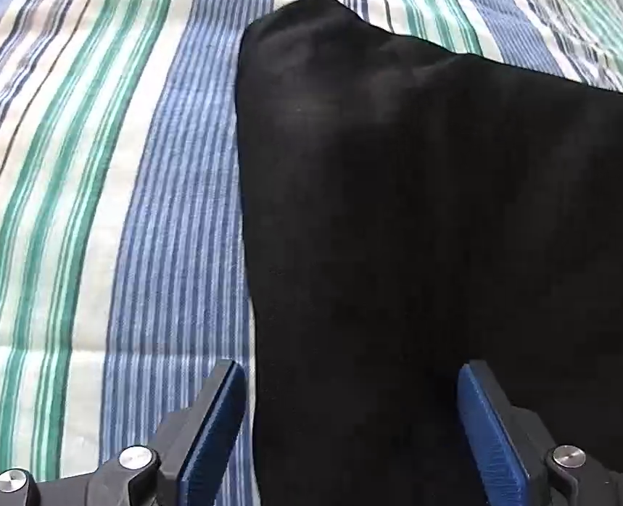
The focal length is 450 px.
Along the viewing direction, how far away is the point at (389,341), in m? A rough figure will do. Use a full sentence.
The range from the camera to the point at (389,341) is 0.13m.
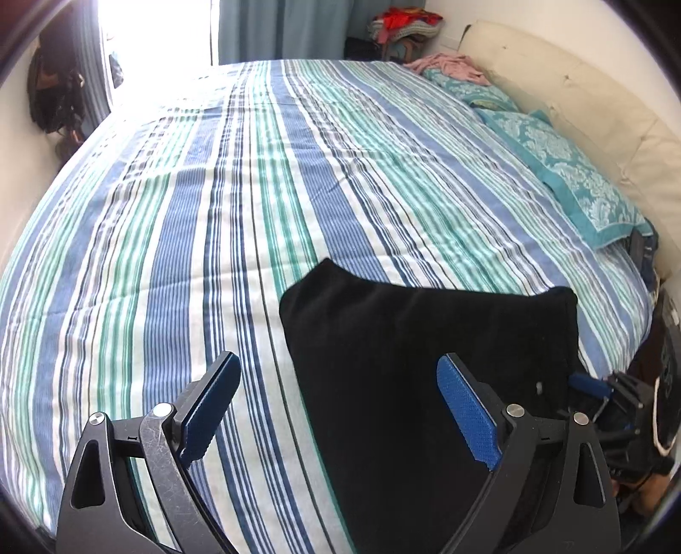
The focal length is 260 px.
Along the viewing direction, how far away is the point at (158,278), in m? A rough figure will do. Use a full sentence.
The range from the camera to the point at (158,278) is 0.24m.
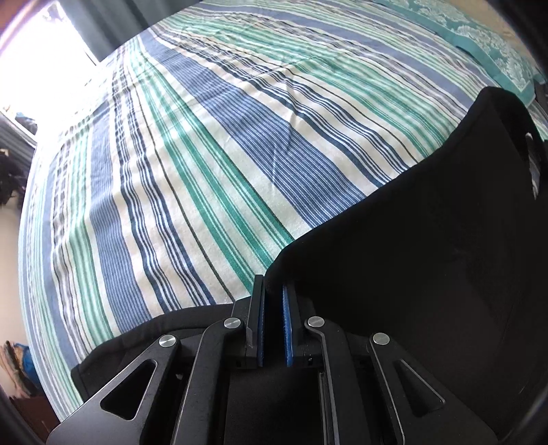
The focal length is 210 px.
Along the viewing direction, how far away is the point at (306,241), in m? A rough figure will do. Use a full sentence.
The range from the camera to the point at (306,241) is 0.11m.
